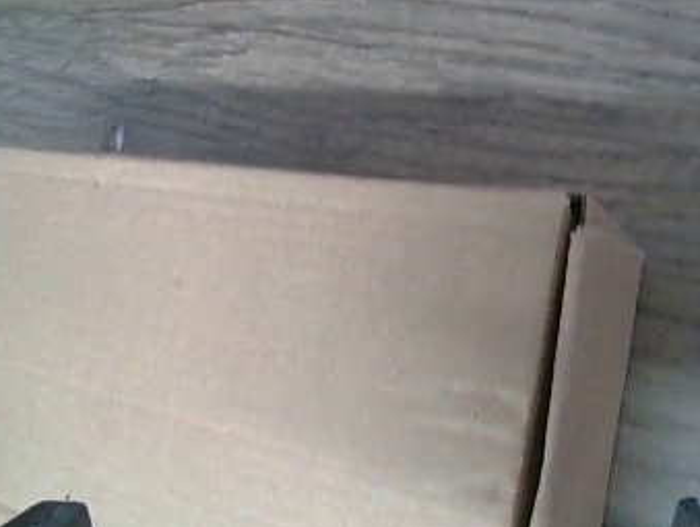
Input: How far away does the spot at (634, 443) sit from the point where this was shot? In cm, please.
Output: 18.0 centimetres
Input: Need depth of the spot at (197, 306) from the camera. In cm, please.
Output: 17.9 centimetres
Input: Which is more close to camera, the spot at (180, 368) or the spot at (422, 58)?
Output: The spot at (180, 368)
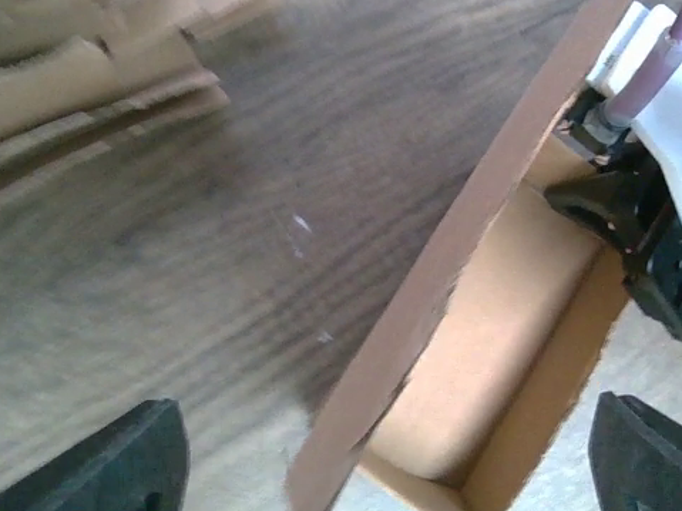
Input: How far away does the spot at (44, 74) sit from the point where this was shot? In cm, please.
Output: 24.3 centimetres
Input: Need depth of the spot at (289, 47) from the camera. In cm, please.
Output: 32.9 centimetres
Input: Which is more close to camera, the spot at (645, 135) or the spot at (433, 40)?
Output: The spot at (645, 135)
